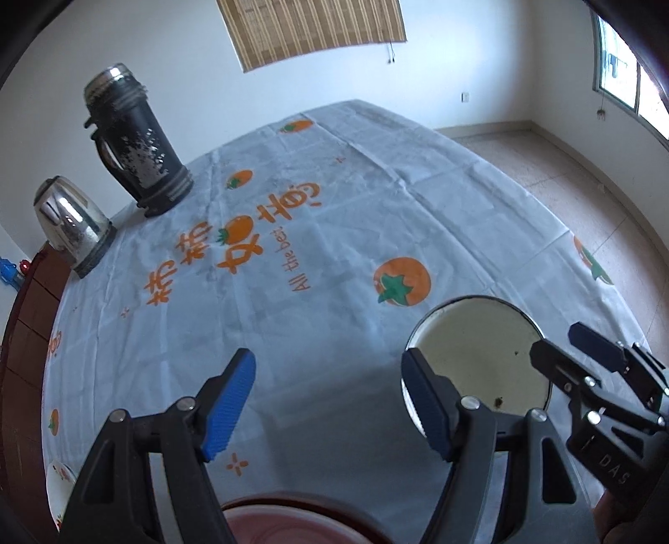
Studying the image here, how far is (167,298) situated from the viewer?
28.1 cm

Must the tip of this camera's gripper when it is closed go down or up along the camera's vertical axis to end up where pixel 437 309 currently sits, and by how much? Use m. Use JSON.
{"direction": "up", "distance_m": 0.020}

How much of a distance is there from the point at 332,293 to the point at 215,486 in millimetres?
206

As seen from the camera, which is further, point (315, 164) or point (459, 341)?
point (315, 164)

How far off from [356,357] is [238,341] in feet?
0.36

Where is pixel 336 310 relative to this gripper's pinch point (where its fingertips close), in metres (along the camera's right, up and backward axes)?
(0.009, 0.013, -0.094)

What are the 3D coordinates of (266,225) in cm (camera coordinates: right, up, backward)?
(-7.6, 7.7, -31.2)

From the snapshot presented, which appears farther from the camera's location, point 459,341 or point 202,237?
point 202,237

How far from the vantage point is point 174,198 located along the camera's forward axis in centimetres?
41.3

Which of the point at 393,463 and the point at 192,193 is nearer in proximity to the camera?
the point at 393,463

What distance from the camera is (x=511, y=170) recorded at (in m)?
1.52

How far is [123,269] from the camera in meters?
0.35

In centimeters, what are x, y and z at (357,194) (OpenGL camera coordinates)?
(3.9, 11.7, -31.1)

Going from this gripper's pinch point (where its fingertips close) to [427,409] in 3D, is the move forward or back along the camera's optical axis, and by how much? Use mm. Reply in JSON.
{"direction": "back", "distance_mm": 49}

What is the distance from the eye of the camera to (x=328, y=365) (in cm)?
19.7

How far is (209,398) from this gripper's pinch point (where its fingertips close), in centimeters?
6.8

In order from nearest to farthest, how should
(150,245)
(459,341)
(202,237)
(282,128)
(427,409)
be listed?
1. (427,409)
2. (459,341)
3. (202,237)
4. (150,245)
5. (282,128)

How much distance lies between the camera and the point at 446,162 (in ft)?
1.06

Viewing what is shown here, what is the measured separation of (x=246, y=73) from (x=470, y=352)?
177.8 centimetres

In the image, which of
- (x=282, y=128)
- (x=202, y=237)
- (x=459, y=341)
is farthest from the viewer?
(x=282, y=128)

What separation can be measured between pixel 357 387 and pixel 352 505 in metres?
0.09

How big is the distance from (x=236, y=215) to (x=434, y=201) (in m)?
0.27

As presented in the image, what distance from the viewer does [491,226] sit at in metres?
0.24

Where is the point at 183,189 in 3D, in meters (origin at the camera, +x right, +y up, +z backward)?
(-0.285, 0.191, -0.424)

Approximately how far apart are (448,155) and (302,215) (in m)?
0.25

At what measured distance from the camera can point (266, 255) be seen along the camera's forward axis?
282 mm

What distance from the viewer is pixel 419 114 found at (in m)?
1.66
